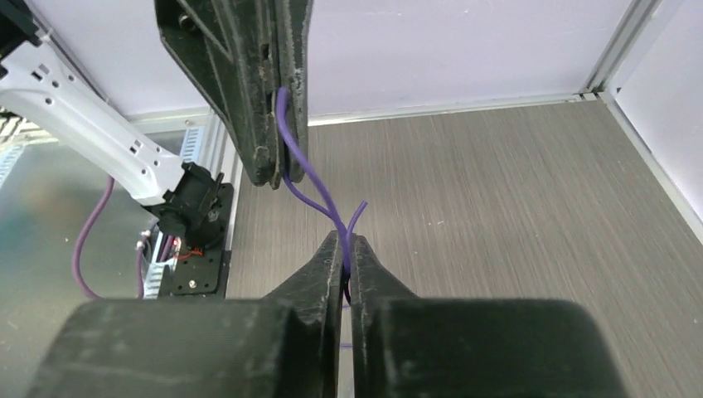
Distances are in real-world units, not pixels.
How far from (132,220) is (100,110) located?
0.938 ft

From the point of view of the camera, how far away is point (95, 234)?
60.1 cm

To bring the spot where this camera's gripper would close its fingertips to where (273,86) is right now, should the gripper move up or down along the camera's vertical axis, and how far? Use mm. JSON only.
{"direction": "up", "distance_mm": 50}

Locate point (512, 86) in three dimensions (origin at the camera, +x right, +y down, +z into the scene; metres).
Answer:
(0.337, -0.240, 0.754)

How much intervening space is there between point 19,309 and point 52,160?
1.031 ft

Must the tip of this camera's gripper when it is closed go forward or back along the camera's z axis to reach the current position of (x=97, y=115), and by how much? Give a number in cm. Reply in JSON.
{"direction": "forward", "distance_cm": 22.8}

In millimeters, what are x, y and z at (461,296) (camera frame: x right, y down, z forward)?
(151, 135, 502)

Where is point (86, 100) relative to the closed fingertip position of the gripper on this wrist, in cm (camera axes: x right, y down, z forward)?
(-27.5, -12.0, 21.9)

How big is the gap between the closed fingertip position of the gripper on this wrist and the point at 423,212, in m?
0.45

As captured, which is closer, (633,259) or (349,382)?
(349,382)

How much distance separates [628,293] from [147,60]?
2.836ft

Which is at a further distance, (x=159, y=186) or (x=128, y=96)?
(x=128, y=96)

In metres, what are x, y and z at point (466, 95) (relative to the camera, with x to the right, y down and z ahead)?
(0.242, -0.224, 0.767)

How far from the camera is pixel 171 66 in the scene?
2.180 feet

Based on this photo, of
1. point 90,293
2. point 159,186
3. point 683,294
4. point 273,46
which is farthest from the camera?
point 90,293

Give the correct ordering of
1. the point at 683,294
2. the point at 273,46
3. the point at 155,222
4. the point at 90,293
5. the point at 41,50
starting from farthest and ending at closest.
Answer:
the point at 155,222, the point at 90,293, the point at 683,294, the point at 41,50, the point at 273,46

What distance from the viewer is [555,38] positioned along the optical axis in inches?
26.17

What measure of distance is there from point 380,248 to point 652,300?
1.231ft

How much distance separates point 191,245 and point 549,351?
569 millimetres

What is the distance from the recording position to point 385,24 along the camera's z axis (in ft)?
2.06

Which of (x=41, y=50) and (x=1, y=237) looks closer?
(x=41, y=50)

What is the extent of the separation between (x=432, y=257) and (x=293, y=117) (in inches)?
18.22

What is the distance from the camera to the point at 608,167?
60.6 cm

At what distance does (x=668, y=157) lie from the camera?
1.960ft

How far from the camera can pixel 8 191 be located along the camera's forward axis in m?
0.67

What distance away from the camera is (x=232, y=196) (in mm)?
616

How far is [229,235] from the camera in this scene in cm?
58.2
